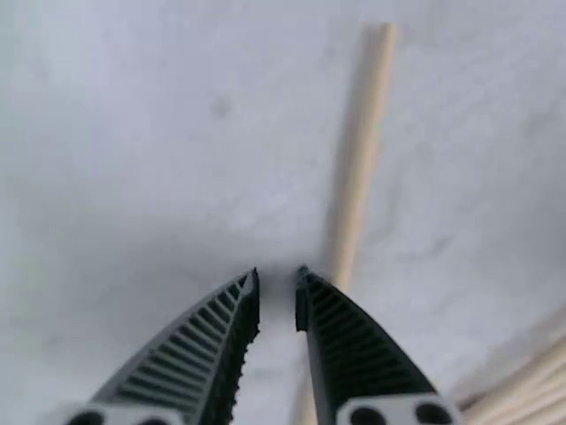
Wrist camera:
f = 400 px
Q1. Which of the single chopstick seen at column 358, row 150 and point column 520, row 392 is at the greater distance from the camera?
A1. Point column 520, row 392

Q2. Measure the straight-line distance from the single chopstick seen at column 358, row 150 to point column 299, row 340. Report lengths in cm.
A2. Approx. 6.5 centimetres

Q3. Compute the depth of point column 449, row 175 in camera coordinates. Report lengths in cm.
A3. Approx. 11.1 centimetres

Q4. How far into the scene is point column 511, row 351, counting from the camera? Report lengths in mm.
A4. Approx. 130 millimetres

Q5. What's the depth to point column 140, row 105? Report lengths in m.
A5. Approx. 0.108 metres

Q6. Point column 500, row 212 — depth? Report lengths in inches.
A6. Approx. 4.5 inches

